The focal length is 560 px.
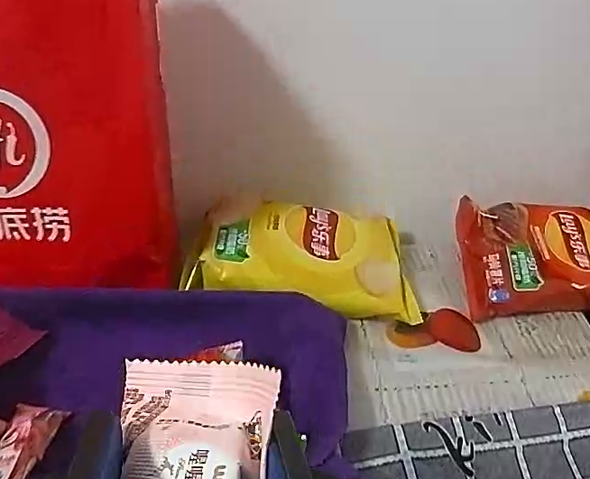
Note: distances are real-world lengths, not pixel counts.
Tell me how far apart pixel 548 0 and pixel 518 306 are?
0.280 metres

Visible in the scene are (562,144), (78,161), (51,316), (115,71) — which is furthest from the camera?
(562,144)

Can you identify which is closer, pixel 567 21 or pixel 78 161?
pixel 78 161

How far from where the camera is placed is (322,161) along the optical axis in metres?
0.504

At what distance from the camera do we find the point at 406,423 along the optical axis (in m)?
0.348

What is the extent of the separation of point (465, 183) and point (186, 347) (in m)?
0.318

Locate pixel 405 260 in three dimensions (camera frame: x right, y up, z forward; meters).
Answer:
(0.106, -0.019, 0.526)

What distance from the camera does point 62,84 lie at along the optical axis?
0.311 m

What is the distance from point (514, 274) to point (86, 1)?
39.1 centimetres

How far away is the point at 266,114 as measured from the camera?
47.5 centimetres

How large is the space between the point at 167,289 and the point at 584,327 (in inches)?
14.81

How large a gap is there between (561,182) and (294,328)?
35.7 cm

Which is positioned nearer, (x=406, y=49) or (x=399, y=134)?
(x=406, y=49)

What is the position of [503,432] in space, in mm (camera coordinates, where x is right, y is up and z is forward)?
(148, -126, 347)

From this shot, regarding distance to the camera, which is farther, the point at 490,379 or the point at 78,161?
the point at 490,379

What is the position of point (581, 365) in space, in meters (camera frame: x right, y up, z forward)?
(0.250, -0.100, 0.423)

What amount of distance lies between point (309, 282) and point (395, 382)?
0.326 feet

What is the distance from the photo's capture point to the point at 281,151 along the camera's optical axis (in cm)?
49.4

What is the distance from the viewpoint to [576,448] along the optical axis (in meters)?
0.343

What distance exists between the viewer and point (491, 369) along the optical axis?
0.410 metres

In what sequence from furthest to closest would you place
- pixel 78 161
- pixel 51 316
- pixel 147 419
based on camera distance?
pixel 51 316, pixel 78 161, pixel 147 419

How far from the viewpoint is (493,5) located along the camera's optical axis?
44.7 centimetres

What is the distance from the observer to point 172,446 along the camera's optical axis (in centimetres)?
10.4
